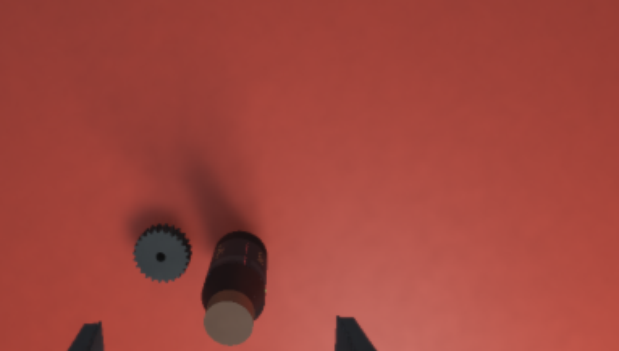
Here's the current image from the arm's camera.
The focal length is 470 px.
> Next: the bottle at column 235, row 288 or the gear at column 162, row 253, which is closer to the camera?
the bottle
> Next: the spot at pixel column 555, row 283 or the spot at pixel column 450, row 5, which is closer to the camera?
the spot at pixel column 450, row 5
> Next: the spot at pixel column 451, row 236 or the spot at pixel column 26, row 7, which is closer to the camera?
the spot at pixel column 26, row 7
